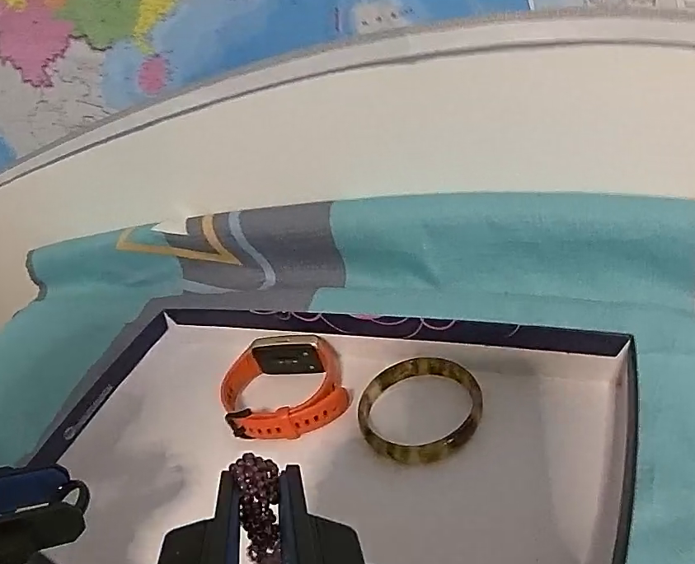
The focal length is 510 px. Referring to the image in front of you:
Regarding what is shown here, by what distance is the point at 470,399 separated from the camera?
241mm

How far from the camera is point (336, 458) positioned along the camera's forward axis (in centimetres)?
23.2

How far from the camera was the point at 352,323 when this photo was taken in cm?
27.7

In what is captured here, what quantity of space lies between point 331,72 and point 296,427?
22.4 cm

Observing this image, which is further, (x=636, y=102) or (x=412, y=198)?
(x=412, y=198)

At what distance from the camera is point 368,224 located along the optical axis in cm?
35.2

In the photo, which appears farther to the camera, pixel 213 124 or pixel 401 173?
pixel 213 124

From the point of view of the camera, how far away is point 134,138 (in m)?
0.408

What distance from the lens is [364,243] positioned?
1.176 ft

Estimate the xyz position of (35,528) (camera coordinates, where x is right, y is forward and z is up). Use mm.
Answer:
(-108, 137, -85)

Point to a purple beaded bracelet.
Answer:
(256, 517)

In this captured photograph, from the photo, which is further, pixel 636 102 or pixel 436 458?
pixel 636 102

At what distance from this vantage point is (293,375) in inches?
11.41

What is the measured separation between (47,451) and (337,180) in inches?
10.59

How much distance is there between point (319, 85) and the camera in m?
0.323

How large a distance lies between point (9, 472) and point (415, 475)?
17.5 cm

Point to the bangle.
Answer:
[420, 410]

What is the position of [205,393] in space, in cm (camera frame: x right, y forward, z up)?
(-8.7, 29.7, -6.8)

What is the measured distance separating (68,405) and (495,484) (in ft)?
0.990

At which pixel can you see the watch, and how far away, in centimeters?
(285,388), 28.3 centimeters
